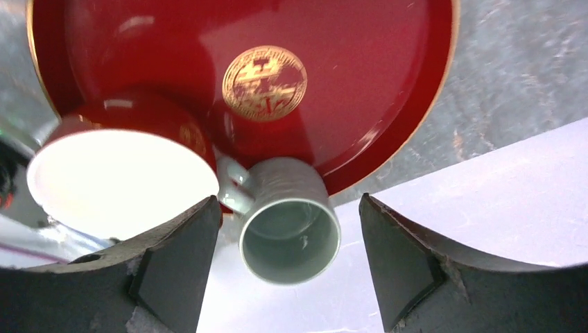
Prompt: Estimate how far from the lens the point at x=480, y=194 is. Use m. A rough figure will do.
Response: 0.39 metres.

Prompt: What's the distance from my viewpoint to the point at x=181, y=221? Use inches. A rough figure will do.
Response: 4 inches.

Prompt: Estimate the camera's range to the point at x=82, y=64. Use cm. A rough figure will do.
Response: 21 centimetres.

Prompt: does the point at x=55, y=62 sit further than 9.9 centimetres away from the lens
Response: Yes.

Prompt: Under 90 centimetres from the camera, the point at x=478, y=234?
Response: Yes.

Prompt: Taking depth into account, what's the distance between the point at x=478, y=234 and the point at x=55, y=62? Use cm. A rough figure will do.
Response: 44 centimetres.

